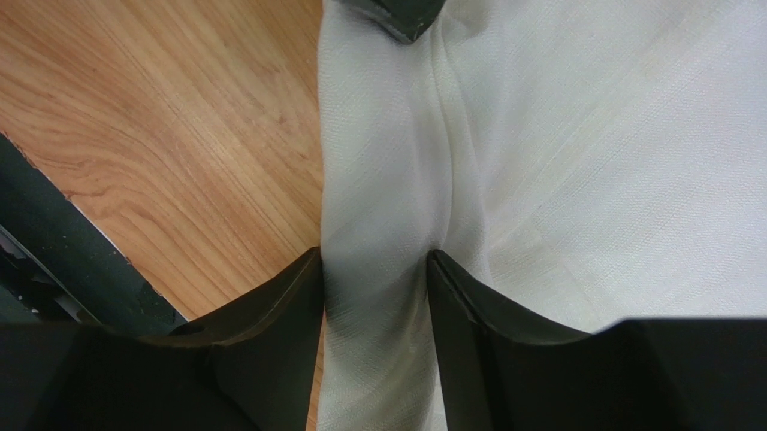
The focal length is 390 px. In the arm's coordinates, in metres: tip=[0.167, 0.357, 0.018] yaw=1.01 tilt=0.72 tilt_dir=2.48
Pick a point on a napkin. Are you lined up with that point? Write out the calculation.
Napkin: at (585, 134)
Spot straight below the gripper: (377, 258)
Offset right in the image ~ 0.083 m
Offset up in the image ~ 0.046 m
Image right, in the arm's axes = (cos(yaw), sin(yaw)) = (cos(1.01), sin(1.01)) = (0.532, 0.847)
Image up, in the arm's axes = (-sin(yaw), cos(yaw)) = (-0.847, 0.532)
Move = offset right * image right + offset up * image up = 0.083 * (0.532, 0.847) + 0.046 * (-0.847, 0.532) = (0.005, 0.095) m
Target = tip + move = (0.167, 0.357) + (0.005, 0.095) = (0.172, 0.452) m
Length of the move = sqrt(0.005**2 + 0.095**2) = 0.095 m
Lined up (within 0.02 m)? 0.095 >= 0.02, so no
